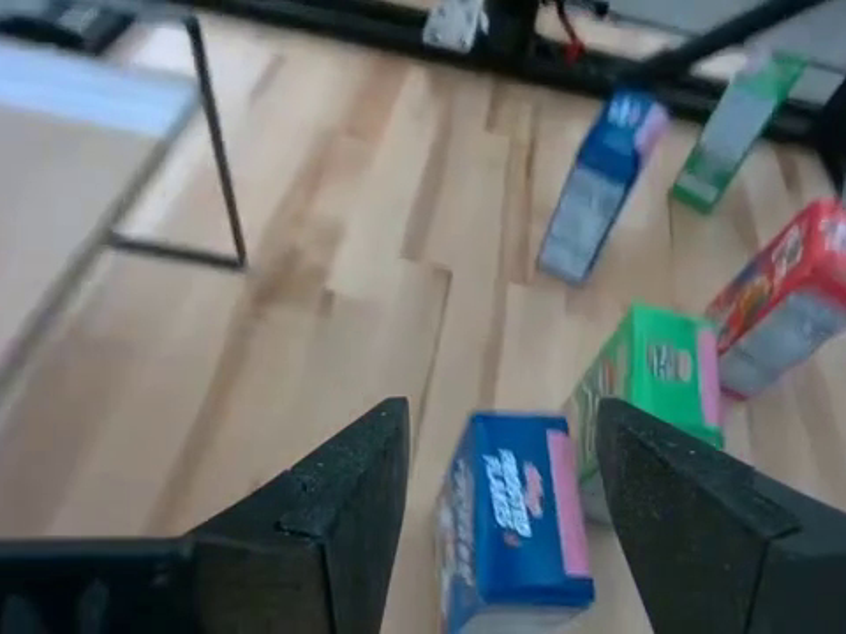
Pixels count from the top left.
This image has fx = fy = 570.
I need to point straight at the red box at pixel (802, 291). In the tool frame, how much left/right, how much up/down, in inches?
right: 7.5in, down: 1.5in

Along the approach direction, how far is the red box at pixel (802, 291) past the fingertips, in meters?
0.215m

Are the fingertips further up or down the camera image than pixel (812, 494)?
up

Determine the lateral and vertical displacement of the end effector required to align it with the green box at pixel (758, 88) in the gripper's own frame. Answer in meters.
right: 0.224m, up: 0.076m

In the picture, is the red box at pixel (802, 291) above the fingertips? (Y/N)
Y

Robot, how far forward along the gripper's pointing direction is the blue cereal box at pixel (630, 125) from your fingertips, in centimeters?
29.1cm

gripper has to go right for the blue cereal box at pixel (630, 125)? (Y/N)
Y

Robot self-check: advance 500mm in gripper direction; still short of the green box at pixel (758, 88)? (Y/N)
N

